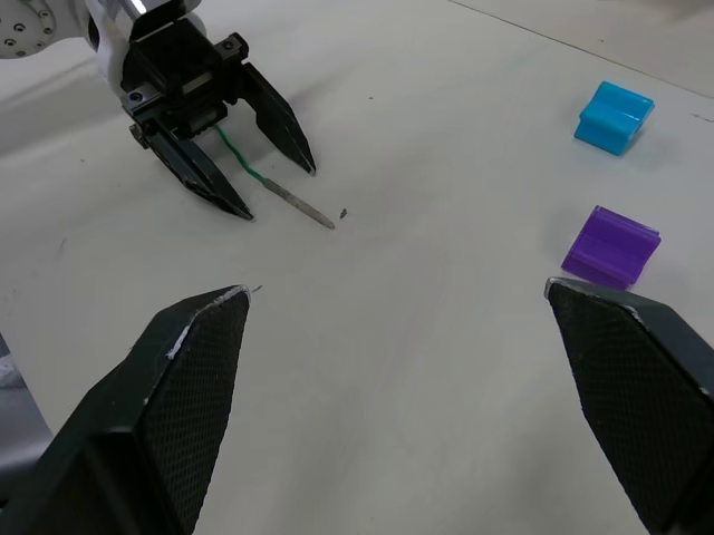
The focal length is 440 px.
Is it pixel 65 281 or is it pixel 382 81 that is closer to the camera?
pixel 65 281

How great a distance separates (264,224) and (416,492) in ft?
0.489

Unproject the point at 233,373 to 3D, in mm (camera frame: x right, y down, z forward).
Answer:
(-26, 23, 92)

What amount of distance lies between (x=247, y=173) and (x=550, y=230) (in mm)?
172

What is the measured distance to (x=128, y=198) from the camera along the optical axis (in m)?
0.255

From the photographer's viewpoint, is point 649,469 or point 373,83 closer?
point 649,469

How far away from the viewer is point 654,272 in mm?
199

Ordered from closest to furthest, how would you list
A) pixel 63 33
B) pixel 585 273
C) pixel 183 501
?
pixel 183 501
pixel 585 273
pixel 63 33

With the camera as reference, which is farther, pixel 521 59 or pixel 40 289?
pixel 521 59

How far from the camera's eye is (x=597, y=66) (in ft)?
0.999

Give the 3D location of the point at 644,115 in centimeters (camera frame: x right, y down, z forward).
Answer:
(15.8, -8.2, 23.8)

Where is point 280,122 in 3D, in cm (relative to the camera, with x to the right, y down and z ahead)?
(-4.5, -8.3, 25.5)

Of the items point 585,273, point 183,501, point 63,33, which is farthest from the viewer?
point 63,33

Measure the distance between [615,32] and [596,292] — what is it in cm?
33.9

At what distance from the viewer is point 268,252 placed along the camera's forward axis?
0.225 meters

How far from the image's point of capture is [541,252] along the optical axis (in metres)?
0.212

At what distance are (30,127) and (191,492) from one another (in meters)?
0.346

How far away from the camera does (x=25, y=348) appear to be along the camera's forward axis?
0.674 ft

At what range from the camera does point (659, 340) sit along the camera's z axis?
66 mm

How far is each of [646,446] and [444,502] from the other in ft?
0.317

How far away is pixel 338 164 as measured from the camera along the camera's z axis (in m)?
0.260

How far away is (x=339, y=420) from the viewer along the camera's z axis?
0.172 meters

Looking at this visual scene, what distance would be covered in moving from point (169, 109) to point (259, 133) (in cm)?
5.7
